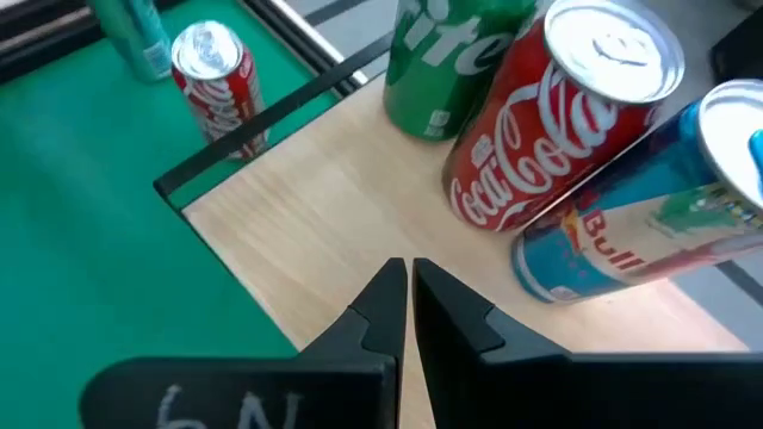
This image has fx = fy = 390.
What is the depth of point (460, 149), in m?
0.208
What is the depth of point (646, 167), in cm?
13.5
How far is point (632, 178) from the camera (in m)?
0.141
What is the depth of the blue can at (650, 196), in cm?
14.0
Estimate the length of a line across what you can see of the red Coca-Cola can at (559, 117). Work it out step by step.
True span: about 5.7 cm
Opposite edges: (496, 75), (615, 154)
Span in the image = sqrt((615 - 496)^2 + (154 - 75)^2) = 143 px
